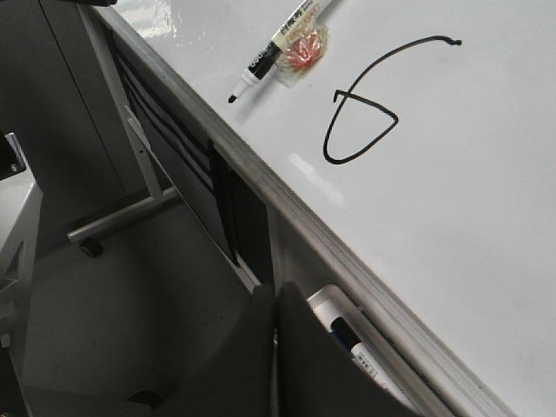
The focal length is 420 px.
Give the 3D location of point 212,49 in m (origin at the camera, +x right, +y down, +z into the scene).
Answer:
(-0.065, -0.141, 0.404)

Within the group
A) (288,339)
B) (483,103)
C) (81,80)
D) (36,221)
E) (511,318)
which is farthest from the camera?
(81,80)

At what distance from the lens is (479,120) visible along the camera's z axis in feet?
0.81

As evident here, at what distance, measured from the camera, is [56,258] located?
1313 millimetres

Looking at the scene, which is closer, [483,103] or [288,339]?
[288,339]

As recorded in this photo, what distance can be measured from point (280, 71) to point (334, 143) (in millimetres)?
88

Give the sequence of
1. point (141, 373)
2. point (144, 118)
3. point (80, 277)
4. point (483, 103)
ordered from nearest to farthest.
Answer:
point (483, 103)
point (144, 118)
point (141, 373)
point (80, 277)

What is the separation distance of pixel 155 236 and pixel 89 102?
0.48 meters

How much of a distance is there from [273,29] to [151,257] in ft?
3.50

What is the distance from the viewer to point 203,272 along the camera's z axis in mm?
1262

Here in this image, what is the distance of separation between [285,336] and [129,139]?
115.5 centimetres

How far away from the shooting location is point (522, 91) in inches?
9.29

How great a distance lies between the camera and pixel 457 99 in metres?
0.26

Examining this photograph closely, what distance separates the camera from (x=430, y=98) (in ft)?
0.88

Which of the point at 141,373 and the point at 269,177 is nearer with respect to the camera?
the point at 269,177

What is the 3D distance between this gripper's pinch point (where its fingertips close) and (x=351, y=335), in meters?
0.30

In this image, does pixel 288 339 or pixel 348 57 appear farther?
pixel 348 57

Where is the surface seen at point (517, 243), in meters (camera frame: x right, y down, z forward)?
(0.123, 0.023, 0.224)

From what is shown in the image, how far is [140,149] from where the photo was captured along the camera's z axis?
117.2 cm

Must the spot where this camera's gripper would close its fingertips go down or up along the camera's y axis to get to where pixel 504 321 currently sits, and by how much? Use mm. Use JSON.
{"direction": "down", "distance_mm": 31}

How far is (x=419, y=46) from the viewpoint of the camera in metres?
0.28

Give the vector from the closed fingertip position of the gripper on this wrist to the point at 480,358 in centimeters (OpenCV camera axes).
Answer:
(10.3, 5.1, 10.6)

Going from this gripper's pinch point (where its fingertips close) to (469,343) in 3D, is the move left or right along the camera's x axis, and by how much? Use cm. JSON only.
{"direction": "right", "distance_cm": 9.9}

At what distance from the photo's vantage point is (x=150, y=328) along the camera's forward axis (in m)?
1.16

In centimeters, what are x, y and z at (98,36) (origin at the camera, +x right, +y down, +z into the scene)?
(-37.0, -32.8, 86.7)

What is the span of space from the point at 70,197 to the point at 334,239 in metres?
1.10
